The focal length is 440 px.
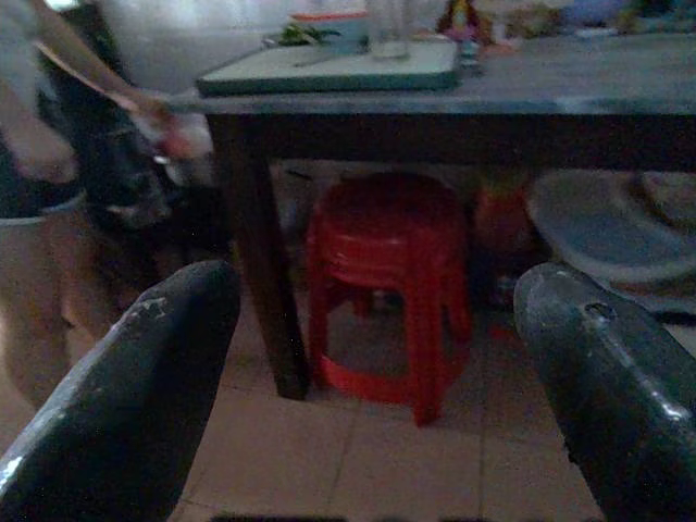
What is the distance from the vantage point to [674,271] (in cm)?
84.7

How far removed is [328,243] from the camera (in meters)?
0.79

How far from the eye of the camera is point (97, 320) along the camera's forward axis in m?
0.98

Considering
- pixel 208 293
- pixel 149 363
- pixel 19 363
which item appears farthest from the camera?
pixel 19 363

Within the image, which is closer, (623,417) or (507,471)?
(623,417)

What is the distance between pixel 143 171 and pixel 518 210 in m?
0.82

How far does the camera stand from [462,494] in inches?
31.54

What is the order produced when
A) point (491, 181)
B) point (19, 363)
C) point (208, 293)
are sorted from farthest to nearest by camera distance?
1. point (491, 181)
2. point (19, 363)
3. point (208, 293)

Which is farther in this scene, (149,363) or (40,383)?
(40,383)

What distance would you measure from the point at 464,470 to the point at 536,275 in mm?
853

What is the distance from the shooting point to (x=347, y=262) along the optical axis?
2.504ft

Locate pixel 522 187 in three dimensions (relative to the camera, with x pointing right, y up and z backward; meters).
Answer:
(0.397, 0.172, -1.023)

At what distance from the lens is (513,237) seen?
104.6 centimetres

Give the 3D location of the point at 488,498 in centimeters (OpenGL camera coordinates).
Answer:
(24.8, -42.6, -79.3)

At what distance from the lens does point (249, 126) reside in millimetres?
633

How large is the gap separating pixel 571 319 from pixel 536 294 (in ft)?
0.05

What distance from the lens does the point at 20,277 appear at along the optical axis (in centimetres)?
71.6

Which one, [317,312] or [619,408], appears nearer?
[619,408]

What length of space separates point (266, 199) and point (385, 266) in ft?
0.74

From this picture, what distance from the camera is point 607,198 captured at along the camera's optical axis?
40.52 inches

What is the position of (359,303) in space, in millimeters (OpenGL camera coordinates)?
(21, -108, -1130)

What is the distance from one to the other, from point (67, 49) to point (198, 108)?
0.42 m

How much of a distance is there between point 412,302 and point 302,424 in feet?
1.23
